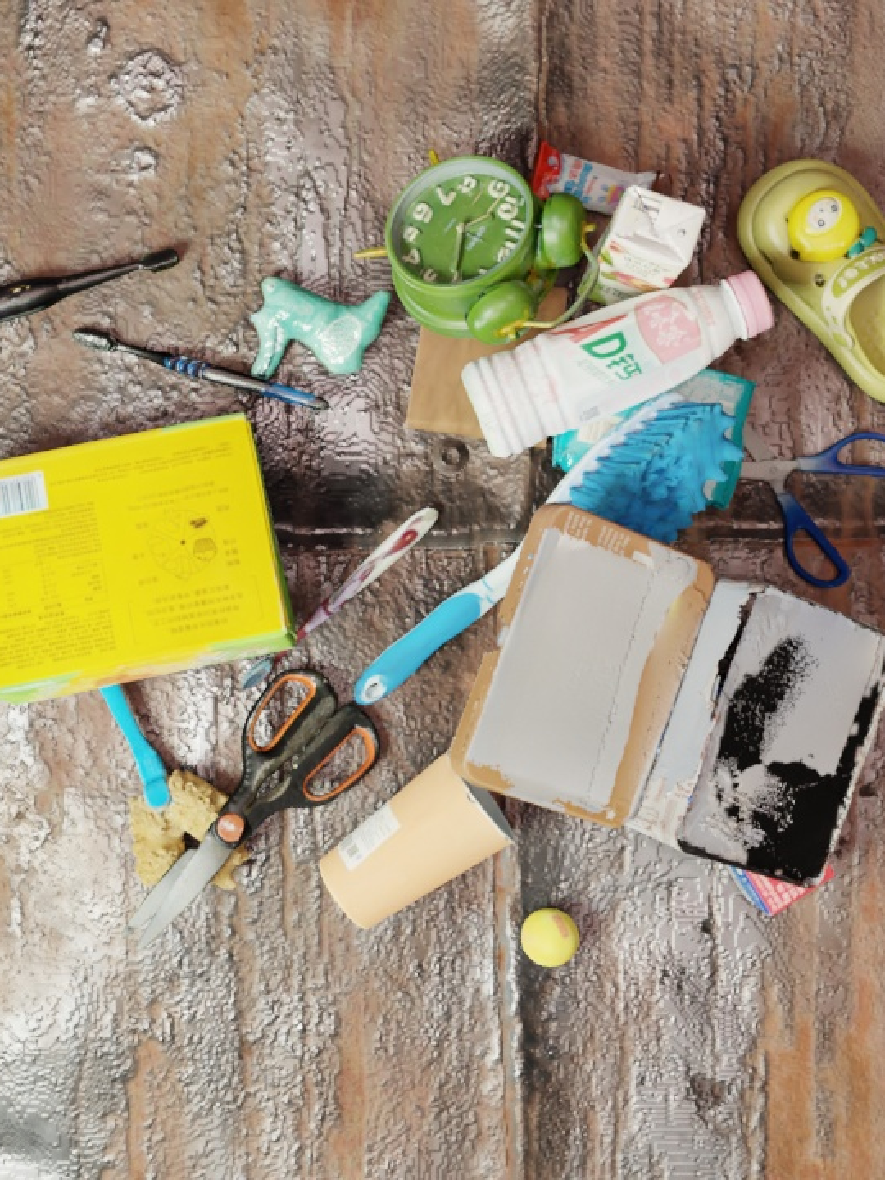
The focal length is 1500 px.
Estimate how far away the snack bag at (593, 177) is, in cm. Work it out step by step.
Opposite edges: (536, 154), (653, 187)
Actual size across the line of sight ≈ 8.4 cm
Size in pixels = sqrt((653 - 536)^2 + (187 - 154)^2) = 122 px
Distance from the camera = focal length * actual size / size in pixels = 1500 * 8.4 / 122 = 103.3 cm
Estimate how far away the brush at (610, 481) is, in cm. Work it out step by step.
Opposite edges: (354, 687), (745, 412)
Actual size across the line of sight ≈ 31.8 cm
Size in pixels = sqrt((745 - 354)^2 + (687 - 412)^2) = 478 px
Distance from the camera = focal length * actual size / size in pixels = 1500 * 31.8 / 478 = 99.8 cm
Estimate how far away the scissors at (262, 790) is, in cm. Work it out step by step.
Opposite edges: (128, 928), (355, 703)
Actual size across the line of sight ≈ 21.9 cm
Size in pixels = sqrt((355 - 128)^2 + (928 - 703)^2) = 320 px
Distance from the camera = focal length * actual size / size in pixels = 1500 * 21.9 / 320 = 102.7 cm
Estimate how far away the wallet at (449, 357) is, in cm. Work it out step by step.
Opposite edges: (556, 287), (460, 438)
Actual size across the line of sight ≈ 12.5 cm
Size in pixels = sqrt((556 - 460)^2 + (438 - 287)^2) = 179 px
Distance from the camera = focal length * actual size / size in pixels = 1500 * 12.5 / 179 = 104.7 cm
